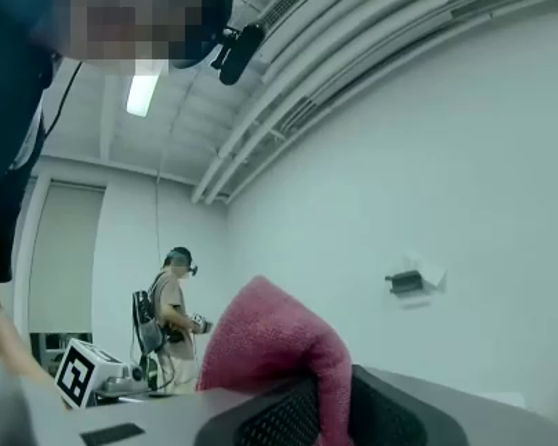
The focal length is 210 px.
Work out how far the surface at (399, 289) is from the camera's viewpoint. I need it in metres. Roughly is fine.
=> roughly 0.89 metres
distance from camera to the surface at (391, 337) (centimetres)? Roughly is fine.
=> roughly 88 centimetres
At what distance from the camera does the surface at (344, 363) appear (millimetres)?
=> roughly 77 millimetres
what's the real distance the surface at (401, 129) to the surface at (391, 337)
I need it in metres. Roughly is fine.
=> roughly 1.24 metres
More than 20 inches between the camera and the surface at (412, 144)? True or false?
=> true
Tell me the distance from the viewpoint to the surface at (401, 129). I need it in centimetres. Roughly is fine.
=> roughly 111 centimetres
